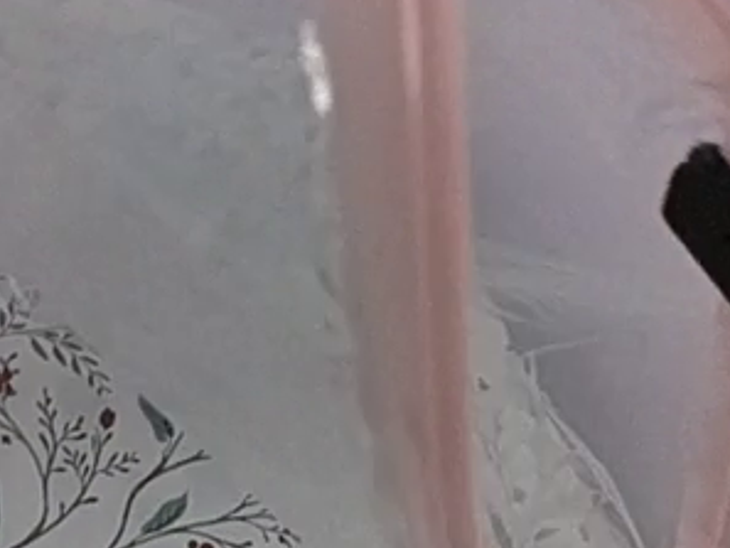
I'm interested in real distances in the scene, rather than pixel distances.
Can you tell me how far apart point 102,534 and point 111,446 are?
40mm

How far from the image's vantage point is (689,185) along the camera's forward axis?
0.493 ft

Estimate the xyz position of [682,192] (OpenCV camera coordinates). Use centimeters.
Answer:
(6.1, -1.5, 15.3)

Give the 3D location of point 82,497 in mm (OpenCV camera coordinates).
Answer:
(-107, 85, 298)

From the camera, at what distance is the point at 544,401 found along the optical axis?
22.46 inches

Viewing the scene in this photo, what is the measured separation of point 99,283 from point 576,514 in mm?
324

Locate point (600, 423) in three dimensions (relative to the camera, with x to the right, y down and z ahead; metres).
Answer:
(0.170, 0.107, 0.580)

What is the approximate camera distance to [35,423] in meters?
0.302

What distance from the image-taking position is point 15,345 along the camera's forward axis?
1.044ft

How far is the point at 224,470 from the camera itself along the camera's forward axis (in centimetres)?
35.0

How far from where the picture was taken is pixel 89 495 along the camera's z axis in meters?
0.300

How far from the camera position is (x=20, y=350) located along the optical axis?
1.042 feet

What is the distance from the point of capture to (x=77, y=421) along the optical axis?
1.041 feet

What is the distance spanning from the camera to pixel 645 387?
56.5 cm
